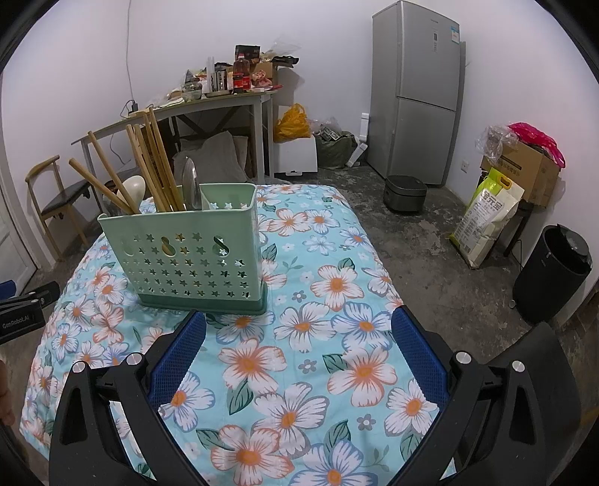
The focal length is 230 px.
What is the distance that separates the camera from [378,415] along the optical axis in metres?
0.17

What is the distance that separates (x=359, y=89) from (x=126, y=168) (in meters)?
2.10

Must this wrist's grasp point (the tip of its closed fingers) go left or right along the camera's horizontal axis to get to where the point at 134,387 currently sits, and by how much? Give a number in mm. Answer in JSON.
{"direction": "left", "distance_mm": 49}

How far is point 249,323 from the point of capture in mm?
256

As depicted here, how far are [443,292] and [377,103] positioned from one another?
170.9 centimetres

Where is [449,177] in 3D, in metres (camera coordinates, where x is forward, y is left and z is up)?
(1.780, -1.463, 0.673)

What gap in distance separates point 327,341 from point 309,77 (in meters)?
2.27

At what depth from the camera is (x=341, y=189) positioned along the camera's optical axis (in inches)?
66.57

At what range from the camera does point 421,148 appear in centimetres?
160.4

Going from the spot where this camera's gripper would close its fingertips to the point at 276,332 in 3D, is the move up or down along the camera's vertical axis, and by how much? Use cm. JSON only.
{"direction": "down", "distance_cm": 5.9}

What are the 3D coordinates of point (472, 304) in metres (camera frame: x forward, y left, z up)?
(0.832, -0.828, -0.273)

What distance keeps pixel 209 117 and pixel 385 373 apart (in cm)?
211.8

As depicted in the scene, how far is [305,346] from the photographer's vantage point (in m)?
0.23

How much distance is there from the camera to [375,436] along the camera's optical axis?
0.15 meters

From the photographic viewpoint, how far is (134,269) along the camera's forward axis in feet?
0.75

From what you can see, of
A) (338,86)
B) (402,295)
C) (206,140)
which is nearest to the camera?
(402,295)

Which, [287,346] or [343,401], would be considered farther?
[287,346]

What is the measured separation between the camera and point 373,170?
2041 mm

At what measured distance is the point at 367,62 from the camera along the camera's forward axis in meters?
1.60

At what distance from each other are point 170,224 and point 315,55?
2.27 meters

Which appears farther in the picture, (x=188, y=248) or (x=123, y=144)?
(x=123, y=144)

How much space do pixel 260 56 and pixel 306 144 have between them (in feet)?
3.01

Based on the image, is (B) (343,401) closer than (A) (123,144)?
Yes

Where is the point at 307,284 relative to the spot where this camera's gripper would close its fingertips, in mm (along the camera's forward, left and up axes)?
(167, -13, -12)

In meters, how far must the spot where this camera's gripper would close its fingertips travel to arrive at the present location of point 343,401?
0.13

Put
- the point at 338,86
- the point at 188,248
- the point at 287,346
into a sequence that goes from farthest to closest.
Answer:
the point at 338,86, the point at 287,346, the point at 188,248

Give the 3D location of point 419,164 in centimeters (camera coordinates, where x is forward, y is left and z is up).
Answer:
(169.1, -104.9, 71.3)
